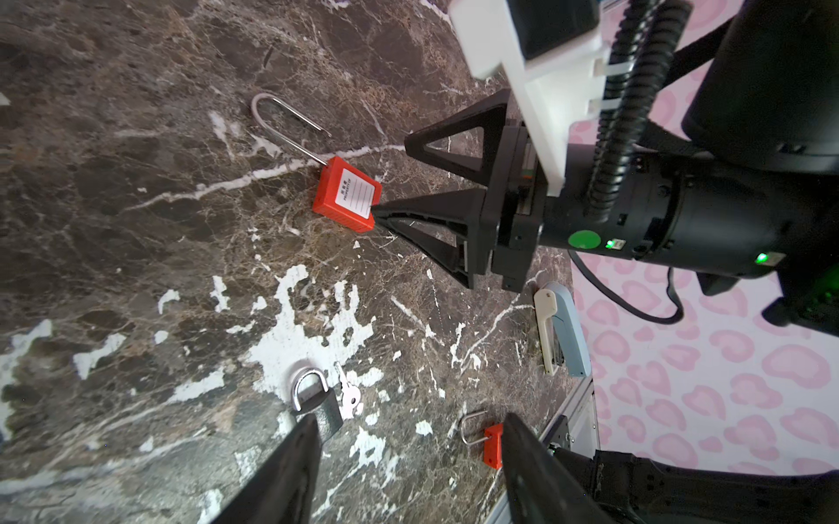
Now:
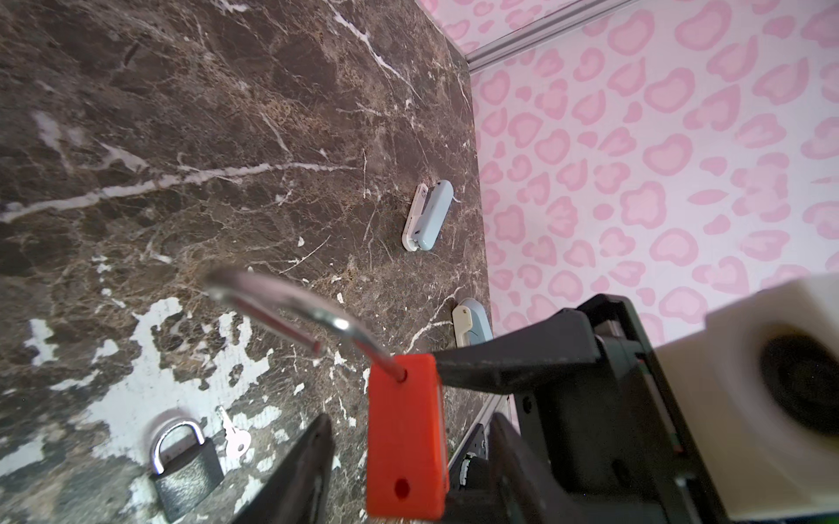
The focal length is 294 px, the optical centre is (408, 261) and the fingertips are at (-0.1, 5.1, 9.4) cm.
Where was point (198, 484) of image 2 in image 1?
[325, 425]
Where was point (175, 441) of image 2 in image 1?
[306, 387]
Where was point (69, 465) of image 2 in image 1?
[239, 393]
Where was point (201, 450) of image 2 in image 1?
[326, 397]
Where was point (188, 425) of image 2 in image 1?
[316, 373]
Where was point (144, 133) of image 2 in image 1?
[278, 124]
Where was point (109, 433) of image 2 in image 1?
[262, 372]
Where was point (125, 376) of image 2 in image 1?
[271, 327]
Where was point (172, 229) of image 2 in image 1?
[300, 206]
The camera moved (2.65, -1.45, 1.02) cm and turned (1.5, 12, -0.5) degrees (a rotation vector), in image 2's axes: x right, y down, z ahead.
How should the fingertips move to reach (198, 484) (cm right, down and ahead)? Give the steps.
Same point in image 1: (325, 425)
Lens distortion: small
Corrected for the turn = (325, 425) rotated by (-1.5, -12, 0.5) degrees = (249, 449)
Shift in x = 249 - 198 = 51 px
Pixels from centre = 249 - 408 = -159 px
Depth = (focal length * move right - pixels from centre * move ahead) / shift = (294 * 2.65 - (-159) * 1.02) / 51 = (779.1 - (-162.18)) / 51 = 941.28 / 51 = 18.5 cm
Right of the camera: about -13.2 cm
Down from the camera: about 13.2 cm
Offset = (right, down, depth) - fingertips = (-13.2, 13.2, 18.5) - (-0.1, 5.1, 9.4) = (-13.1, 8.1, 9.1) cm
If I closed now, would that point be between the fingertips? no
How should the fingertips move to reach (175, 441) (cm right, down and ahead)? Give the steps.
Same point in image 1: (306, 387)
Lens distortion: small
Corrected for the turn = (306, 387) rotated by (-1.5, -12, 0.5) degrees = (227, 409)
Shift in x = 227 - 175 = 52 px
Pixels from centre = 227 - 408 = -181 px
Depth = (focal length * move right - pixels from centre * move ahead) / shift = (294 * 2.65 - (-181) * 1.02) / 52 = (779.1 - (-184.62)) / 52 = 963.72 / 52 = 18.5 cm
Right of the camera: about -14.6 cm
Down from the camera: about 10.6 cm
Offset = (right, down, depth) - fingertips = (-14.6, 10.6, 18.5) - (-0.1, 5.1, 9.4) = (-14.5, 5.5, 9.1) cm
If I closed now, would that point be between the fingertips? no
